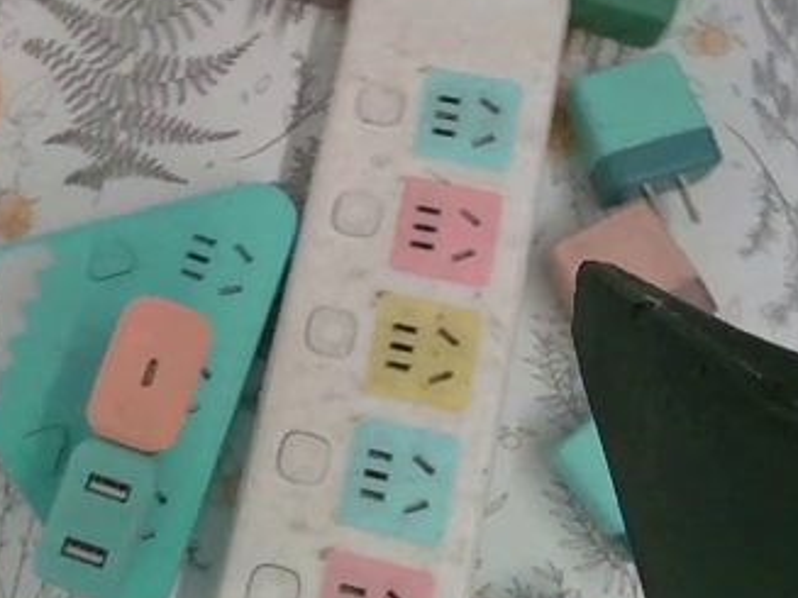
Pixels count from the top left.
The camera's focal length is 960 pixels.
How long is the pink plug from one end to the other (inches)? I'd say 1.7 inches.
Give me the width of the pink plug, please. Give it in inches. It measures about 1.1 inches.
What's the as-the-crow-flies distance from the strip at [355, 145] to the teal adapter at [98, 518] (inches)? Roughly 6.0 inches.
